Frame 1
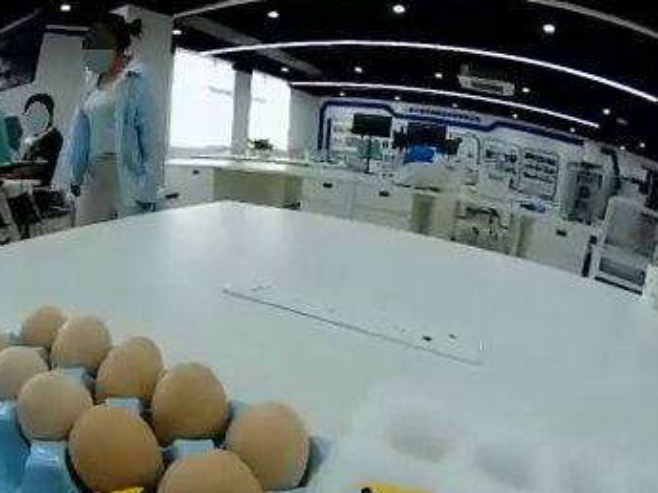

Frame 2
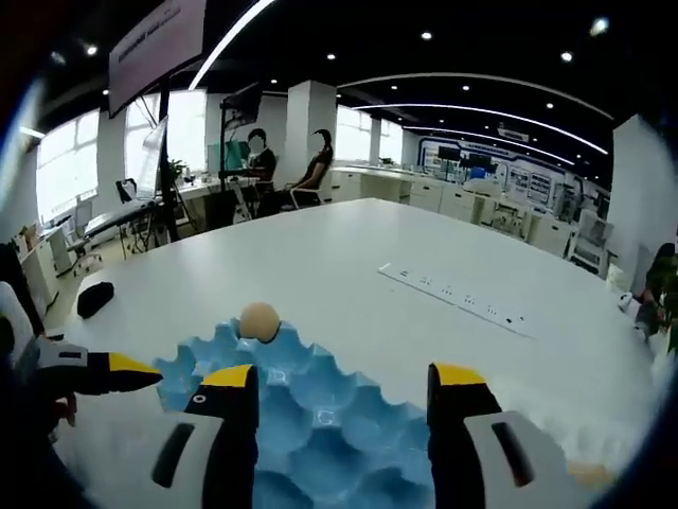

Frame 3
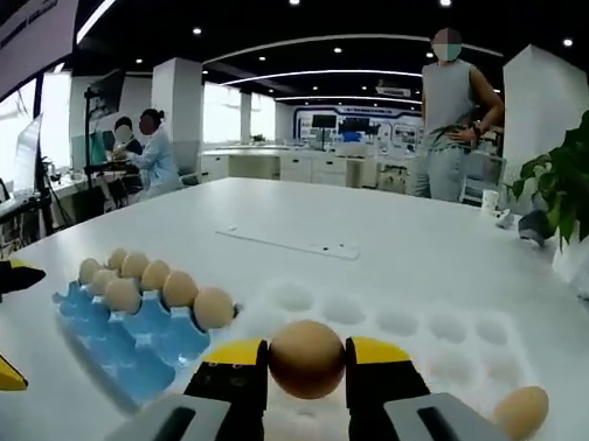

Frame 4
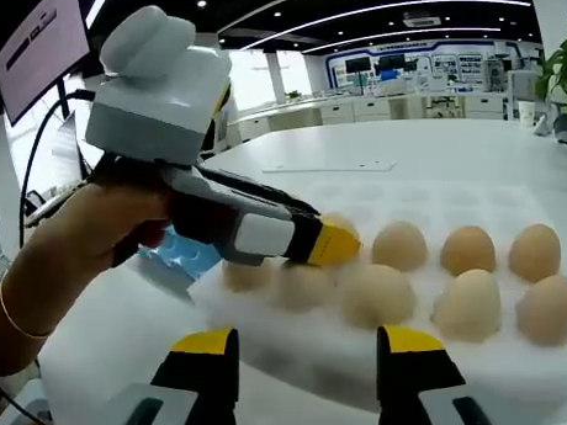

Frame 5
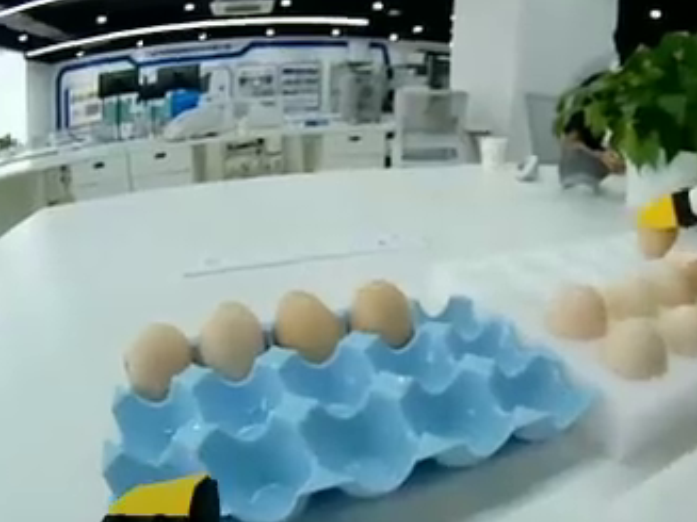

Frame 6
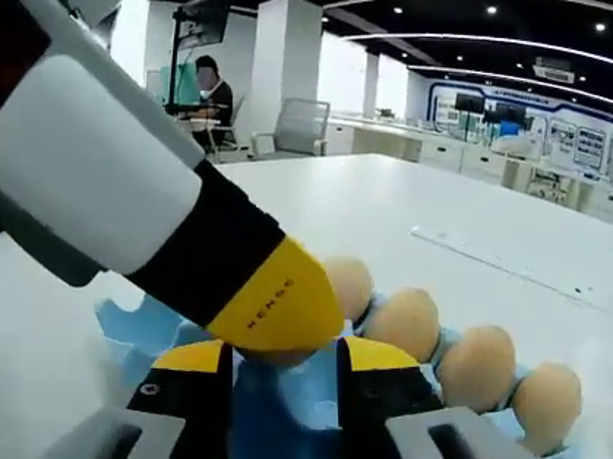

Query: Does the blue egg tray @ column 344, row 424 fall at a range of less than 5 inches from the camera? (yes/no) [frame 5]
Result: no
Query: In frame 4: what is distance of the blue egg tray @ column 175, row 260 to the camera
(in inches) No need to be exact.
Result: I'd estimate 10 inches.
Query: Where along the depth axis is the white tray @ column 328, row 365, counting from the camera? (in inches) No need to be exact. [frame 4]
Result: About 5 inches from the camera.
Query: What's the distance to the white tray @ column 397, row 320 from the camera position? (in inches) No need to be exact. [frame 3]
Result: Approximately 8 inches.
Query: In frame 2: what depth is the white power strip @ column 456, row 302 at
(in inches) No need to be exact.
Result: It's 12 inches away.
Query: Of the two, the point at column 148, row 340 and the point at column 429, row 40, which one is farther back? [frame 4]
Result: It's the point at column 429, row 40.
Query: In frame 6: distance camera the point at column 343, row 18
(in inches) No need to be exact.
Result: Its depth is about 178 inches.
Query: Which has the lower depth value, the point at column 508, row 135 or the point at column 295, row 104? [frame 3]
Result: Should be the point at column 508, row 135.
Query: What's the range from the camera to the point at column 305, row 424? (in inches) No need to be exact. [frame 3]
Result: Approximately 5 inches.
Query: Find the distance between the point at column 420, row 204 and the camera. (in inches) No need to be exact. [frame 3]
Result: It's 31 inches away.
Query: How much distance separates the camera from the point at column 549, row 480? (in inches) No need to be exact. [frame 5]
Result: 7 inches or so.
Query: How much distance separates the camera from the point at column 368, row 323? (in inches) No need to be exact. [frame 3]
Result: About 8 inches from the camera.
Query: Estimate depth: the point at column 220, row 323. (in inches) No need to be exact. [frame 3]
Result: The camera is 8 inches from the point at column 220, row 323.
